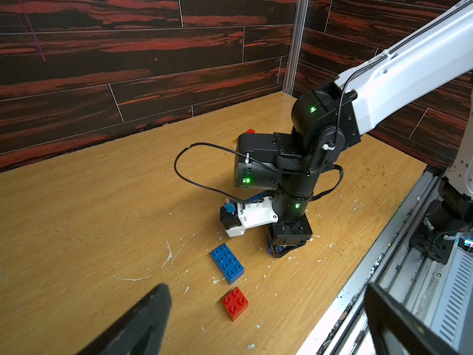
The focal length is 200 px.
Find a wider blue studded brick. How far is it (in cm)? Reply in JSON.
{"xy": [231, 268], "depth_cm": 35.5}
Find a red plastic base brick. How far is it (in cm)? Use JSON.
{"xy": [235, 302], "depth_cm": 31.9}
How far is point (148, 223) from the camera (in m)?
0.418
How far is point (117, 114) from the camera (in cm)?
57.9
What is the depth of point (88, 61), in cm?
47.9
